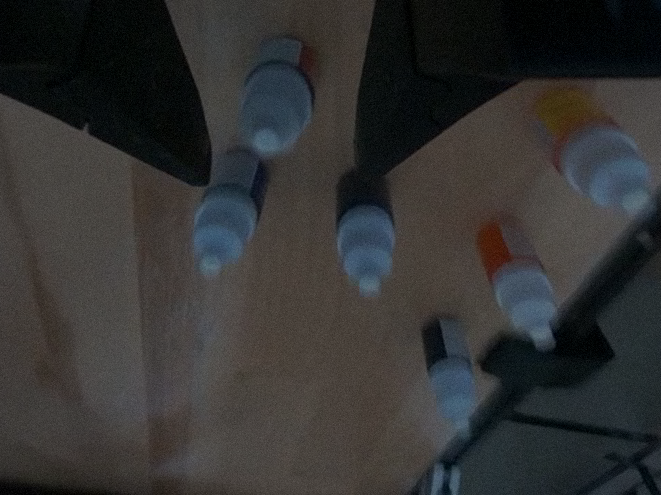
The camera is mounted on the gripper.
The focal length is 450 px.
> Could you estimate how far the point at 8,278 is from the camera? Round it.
I'd estimate 0.19 m.
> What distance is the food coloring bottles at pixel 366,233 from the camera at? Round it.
0.13 m, roughly.
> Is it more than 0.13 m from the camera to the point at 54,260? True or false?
true
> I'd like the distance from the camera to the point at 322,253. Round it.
0.18 m from the camera.
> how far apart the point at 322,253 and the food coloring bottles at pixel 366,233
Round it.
Close to 0.05 m.
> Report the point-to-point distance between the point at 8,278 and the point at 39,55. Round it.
That's roughly 0.18 m.
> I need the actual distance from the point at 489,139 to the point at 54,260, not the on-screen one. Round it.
~0.18 m
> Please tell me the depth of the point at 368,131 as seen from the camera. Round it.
0.08 m.
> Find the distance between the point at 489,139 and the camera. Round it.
Roughly 0.15 m.
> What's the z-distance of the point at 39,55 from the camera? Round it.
Somewhere near 0.05 m.
